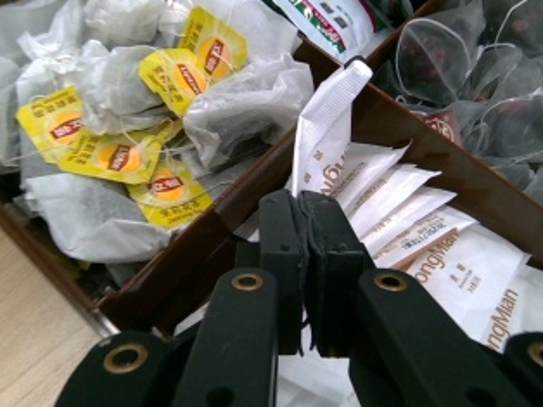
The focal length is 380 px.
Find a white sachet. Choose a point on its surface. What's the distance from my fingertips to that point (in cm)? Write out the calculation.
Where the fingertips would meet: pixel (295, 227), depth ≈ 11.4 cm
White sachet: pixel (447, 220), depth ≈ 14.1 cm
Forward = object depth − fingertip depth = 14.1 − 11.4 = 2.7 cm
Right of the fingertips ≈ 6.0 cm
Down from the fingertips ≈ -0.1 cm
Straight-line distance = √(forward² + right² + down²) = √(2.7² + 6.0² + (-0.1)²) = 6.6 cm
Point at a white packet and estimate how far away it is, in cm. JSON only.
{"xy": [466, 269], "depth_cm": 13.7}
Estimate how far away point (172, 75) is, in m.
0.14
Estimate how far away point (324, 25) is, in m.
0.16
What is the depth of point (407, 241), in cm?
13.5
